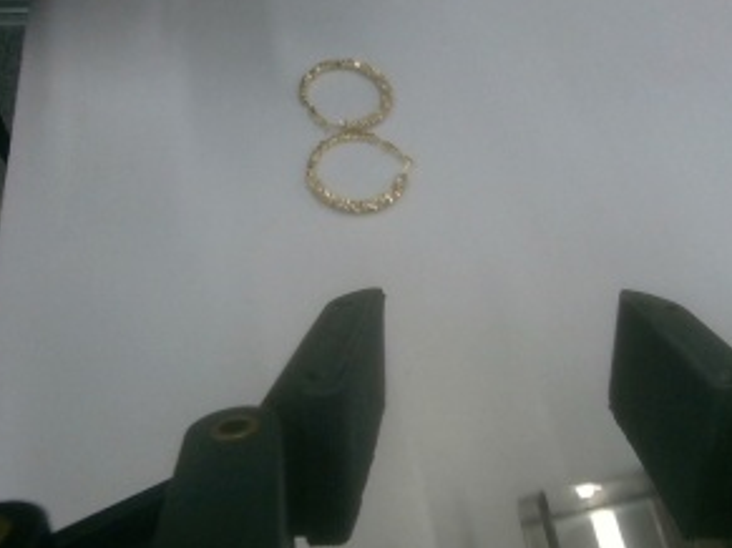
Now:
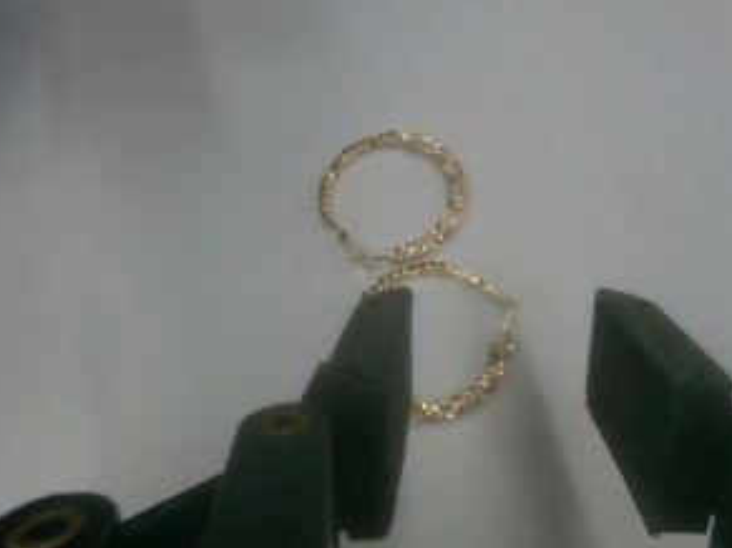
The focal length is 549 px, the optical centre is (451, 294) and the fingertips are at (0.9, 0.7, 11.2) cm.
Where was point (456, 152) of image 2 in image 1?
[390, 78]
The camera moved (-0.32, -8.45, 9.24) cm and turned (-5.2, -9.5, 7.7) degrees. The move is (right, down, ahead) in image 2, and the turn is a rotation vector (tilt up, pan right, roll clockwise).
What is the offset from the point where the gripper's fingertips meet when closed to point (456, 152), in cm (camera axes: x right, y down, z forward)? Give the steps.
Same point in image 1: (390, 78)
Lens distortion: small
With the camera's turn undone = (390, 78) rotated by (5.2, 9.5, -7.7) degrees = (448, 25)
Disparity in y = 25 - 152 = -127 px
Pixels from centre = 25 - 294 = -269 px
Depth = (focal length * move down - pixels from centre * move ahead) / disparity = (549 * (-8.45) - (-269) * 9.24) / (-127) = (-4639.05 - (-2485.56)) / (-127) = -2153.49 / (-127) = 17.0 cm
Right of the camera = (x - centre x) * depth / focal length = (456 - 451) * 17.0 / 549 = 0.2 cm
Down from the camera = (y - centre y) * depth / focal length = (152 - 294) * 17.0 / 549 = -4.4 cm
From the fingertips = (right, down, depth) - fingertips = (0.2, -4.4, 17.0) - (0.9, 0.7, 11.2) = (-0.7, -5.1, 5.8) cm
Between the fingers? no
